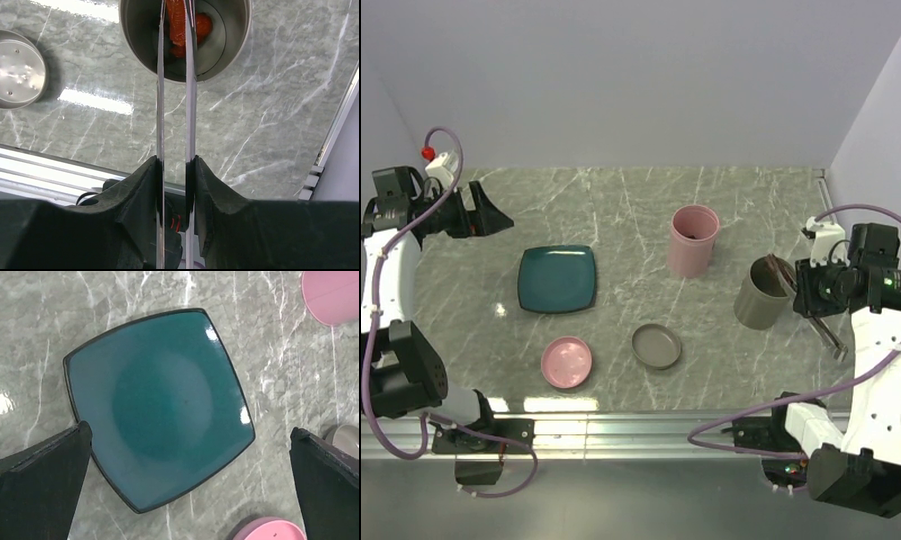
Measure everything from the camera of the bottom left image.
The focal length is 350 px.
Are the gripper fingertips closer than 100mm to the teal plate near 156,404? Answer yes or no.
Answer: No
